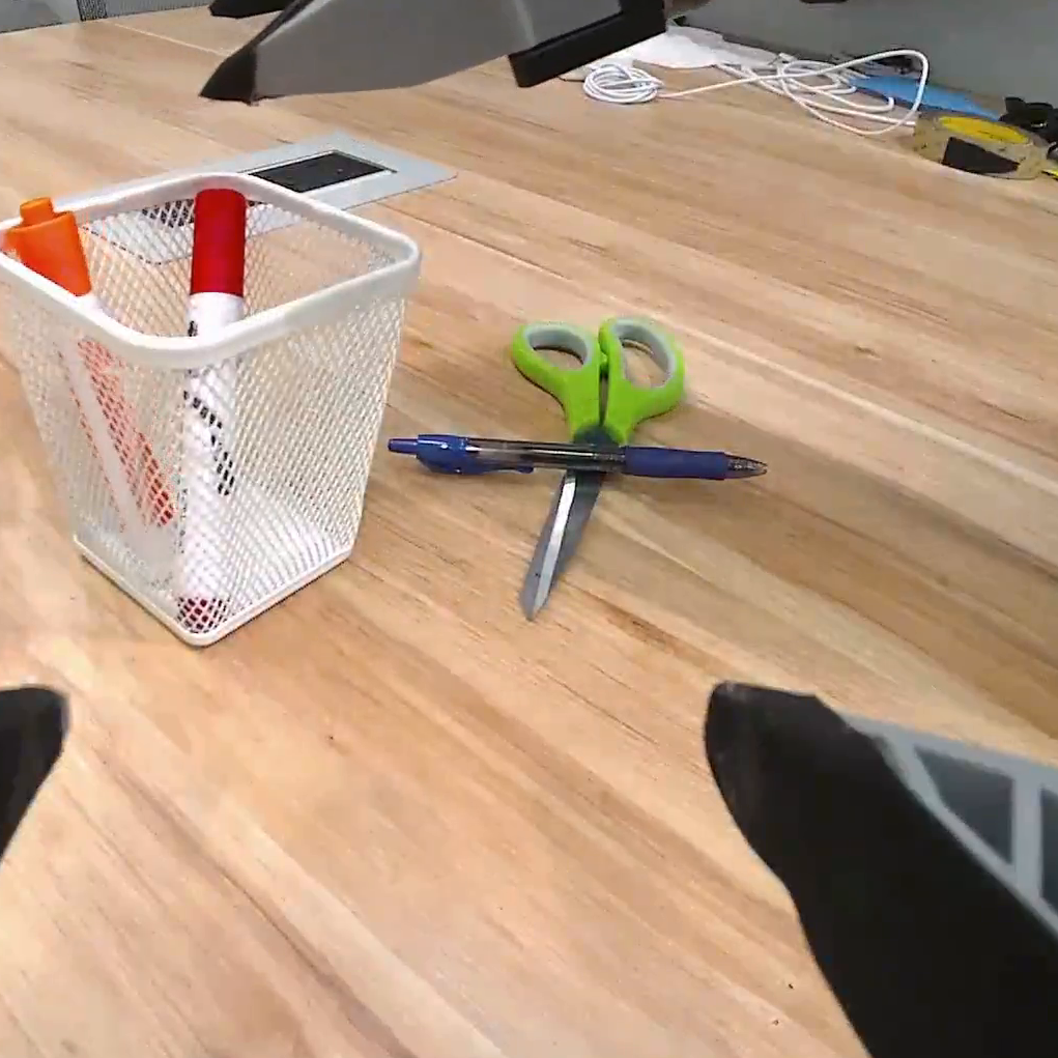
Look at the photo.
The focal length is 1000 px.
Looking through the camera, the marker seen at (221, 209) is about 31.7cm away.
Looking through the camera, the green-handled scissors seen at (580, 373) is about 43.4cm away.
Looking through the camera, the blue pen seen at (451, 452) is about 37.4cm away.
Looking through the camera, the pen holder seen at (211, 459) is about 25.4cm away.
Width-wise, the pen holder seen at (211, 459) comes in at 11.0cm.
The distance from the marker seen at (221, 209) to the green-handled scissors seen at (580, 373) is 18.5cm.
